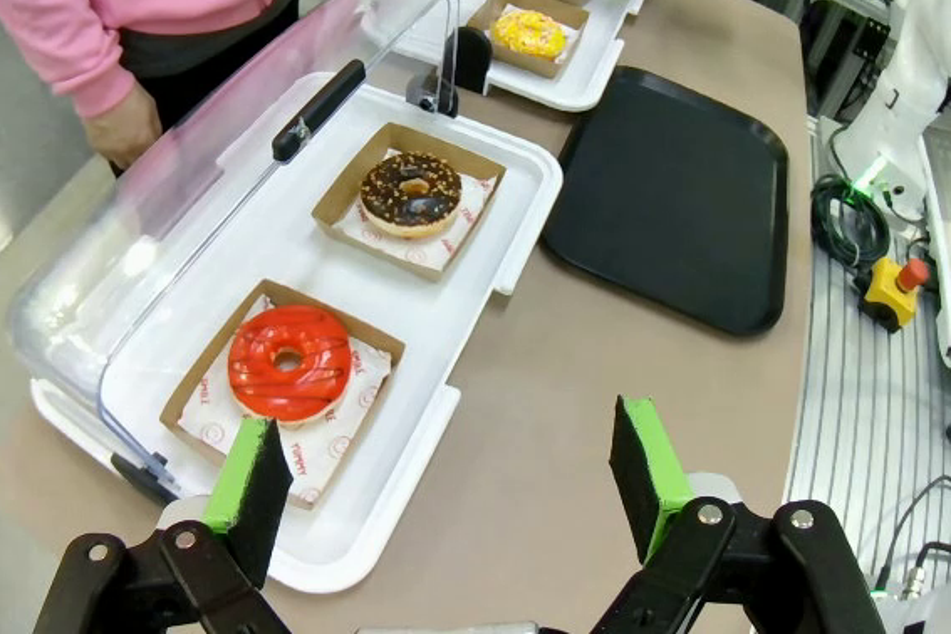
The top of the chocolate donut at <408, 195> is 3.4 cm above the table.
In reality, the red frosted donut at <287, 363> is 8.9 cm wide.
